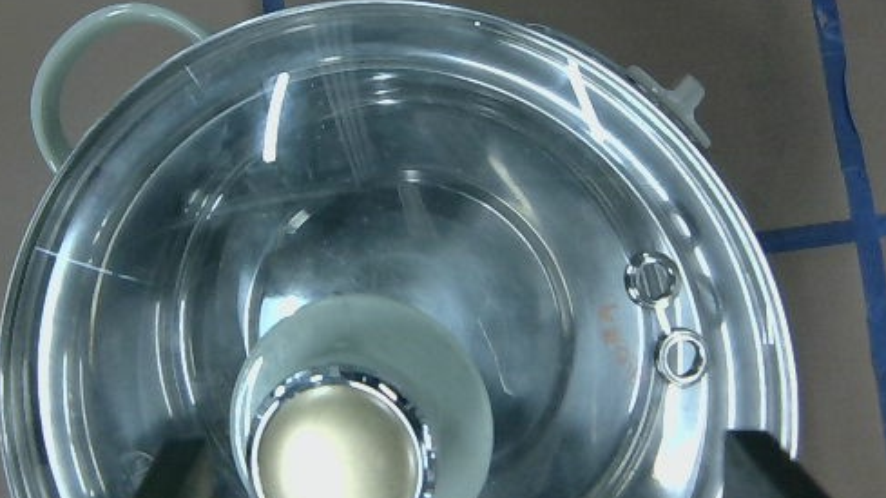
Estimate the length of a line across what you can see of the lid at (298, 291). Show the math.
True size: about 23.4 cm
Edges: (9, 291), (774, 291)
Size in the image = 774 - 9 = 765 px
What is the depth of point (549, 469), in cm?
32.2
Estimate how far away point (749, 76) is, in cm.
36.8
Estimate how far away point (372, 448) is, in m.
0.193
